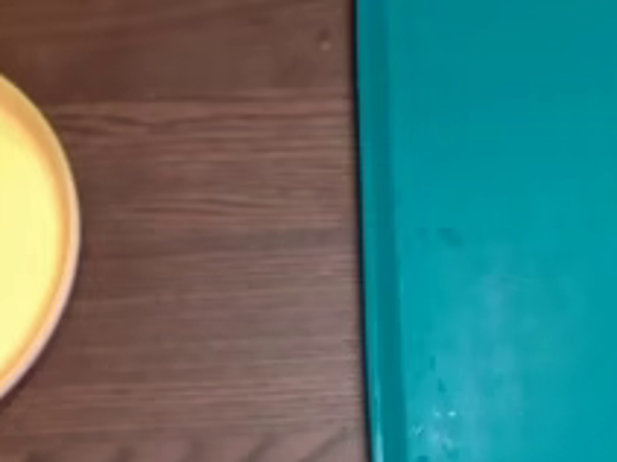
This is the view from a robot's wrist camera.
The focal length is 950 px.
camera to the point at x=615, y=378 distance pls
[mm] 426 millimeters
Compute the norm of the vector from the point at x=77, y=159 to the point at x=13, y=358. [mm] 98 millimeters
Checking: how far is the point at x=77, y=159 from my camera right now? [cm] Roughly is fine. 45 centimeters
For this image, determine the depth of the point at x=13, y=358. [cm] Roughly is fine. 41 centimeters
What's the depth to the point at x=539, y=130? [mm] 459 millimeters
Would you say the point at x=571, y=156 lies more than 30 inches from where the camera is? No
